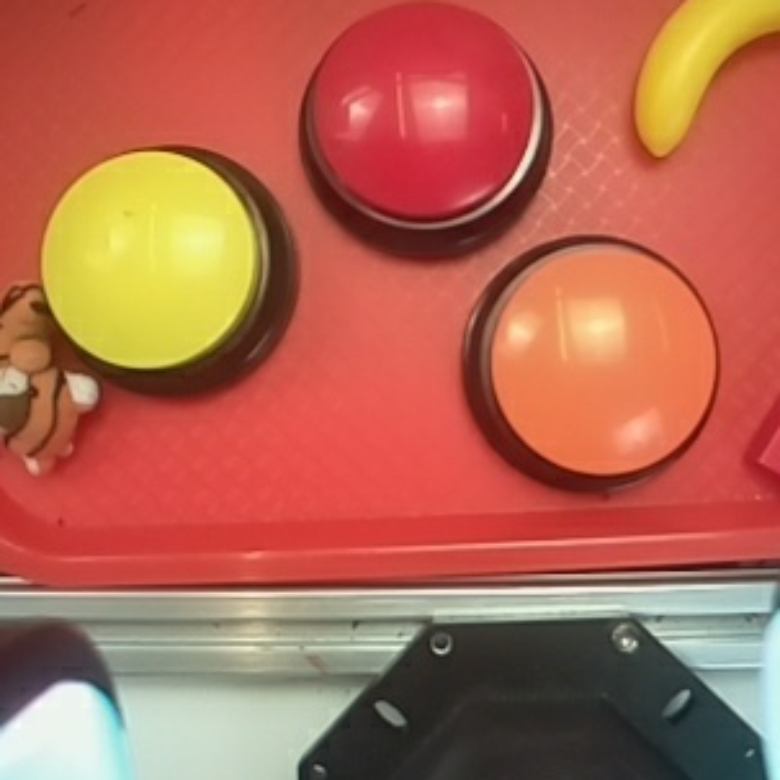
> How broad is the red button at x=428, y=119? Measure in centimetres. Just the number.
8.2
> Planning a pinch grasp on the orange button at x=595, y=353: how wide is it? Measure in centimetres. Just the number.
8.3
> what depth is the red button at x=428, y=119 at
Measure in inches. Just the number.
11.0
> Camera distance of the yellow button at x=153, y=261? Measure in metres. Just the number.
0.276
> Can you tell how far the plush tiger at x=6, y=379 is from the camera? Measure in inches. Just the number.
11.3
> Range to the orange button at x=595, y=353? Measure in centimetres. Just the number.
27.5
